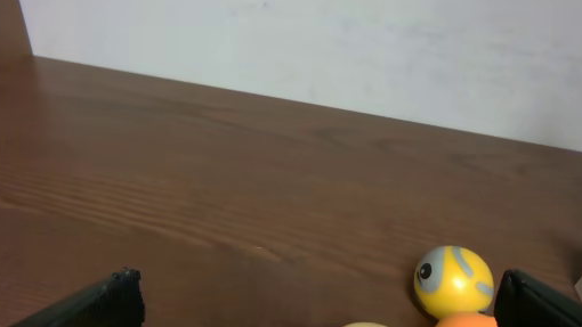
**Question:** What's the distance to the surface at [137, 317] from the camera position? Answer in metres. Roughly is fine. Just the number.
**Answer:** 0.10

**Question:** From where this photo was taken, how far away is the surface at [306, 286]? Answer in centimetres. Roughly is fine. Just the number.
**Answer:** 31

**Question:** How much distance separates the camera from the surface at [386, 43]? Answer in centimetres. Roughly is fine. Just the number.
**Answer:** 55

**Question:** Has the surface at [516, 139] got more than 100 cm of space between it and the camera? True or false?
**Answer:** false

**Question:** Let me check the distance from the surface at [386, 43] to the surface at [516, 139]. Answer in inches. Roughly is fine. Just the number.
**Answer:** 11

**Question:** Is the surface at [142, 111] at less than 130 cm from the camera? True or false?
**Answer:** true

